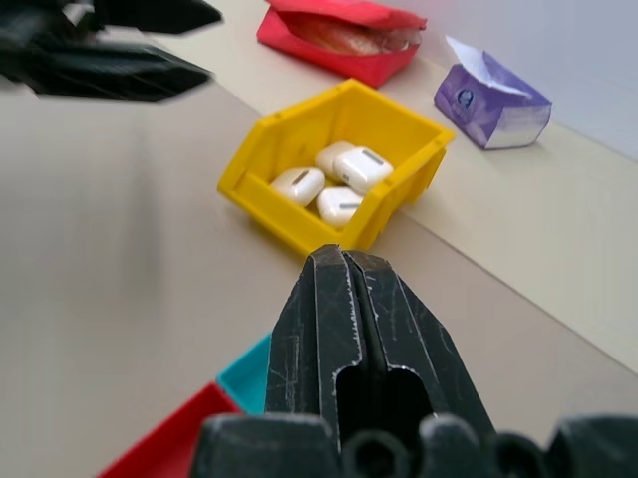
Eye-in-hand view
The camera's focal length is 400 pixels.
What depth would a depth sensor at the camera report for the point at (306, 72)? Use inches.
=> 22.4
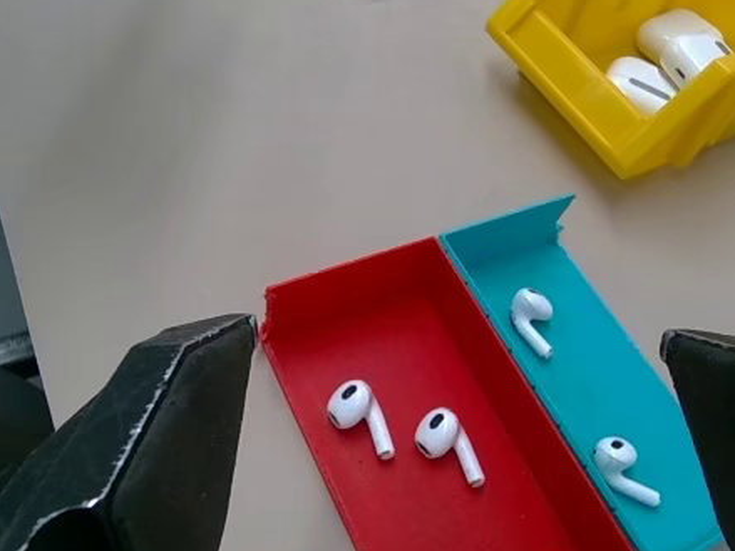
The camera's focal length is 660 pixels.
What depth would a depth sensor at the camera report for the point at (268, 523)? Use inches.
=> 8.7
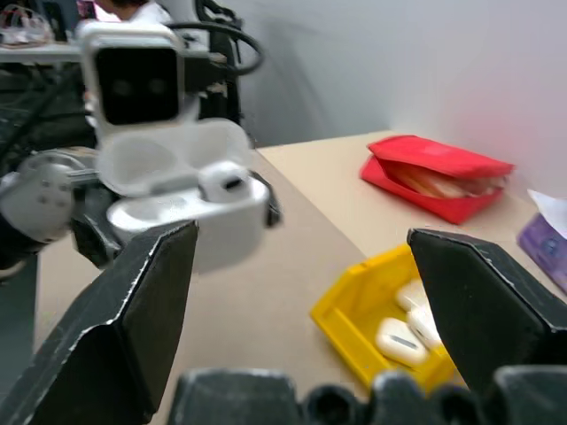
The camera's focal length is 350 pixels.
What depth would a depth sensor at the camera report for the point at (55, 158)? Use inches.
=> 10.1
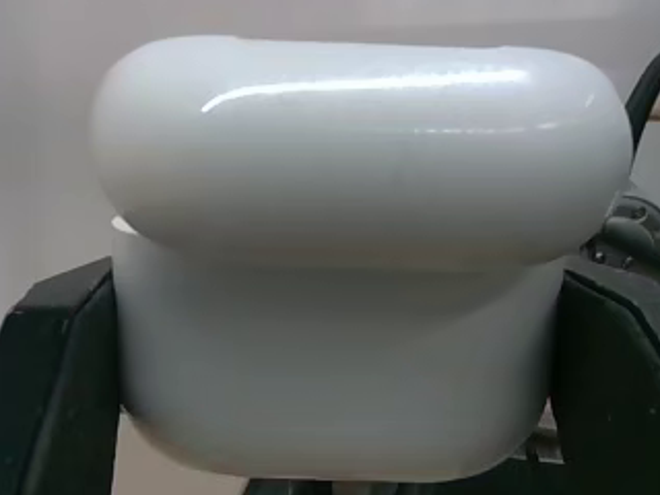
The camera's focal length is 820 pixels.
What depth would a depth sensor at the camera report for the point at (219, 382)? Use inches.
=> 3.4
